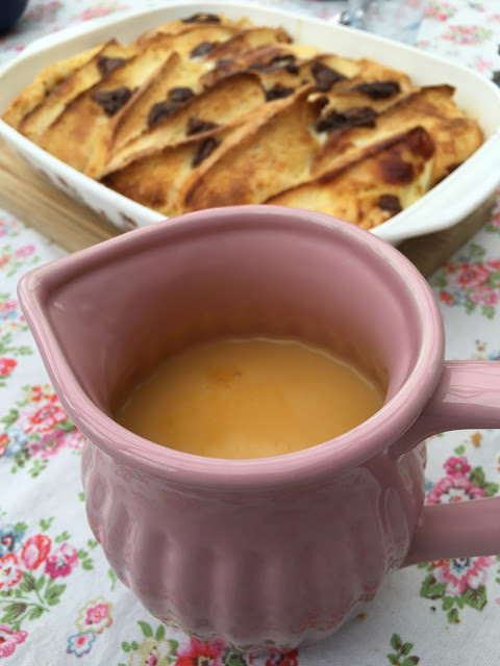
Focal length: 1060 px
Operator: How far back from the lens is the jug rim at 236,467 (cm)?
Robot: 26.7
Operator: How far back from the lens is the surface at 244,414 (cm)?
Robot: 32.7
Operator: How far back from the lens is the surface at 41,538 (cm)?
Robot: 37.9
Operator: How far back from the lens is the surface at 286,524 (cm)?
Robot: 28.8
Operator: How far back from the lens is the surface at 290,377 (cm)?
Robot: 33.8
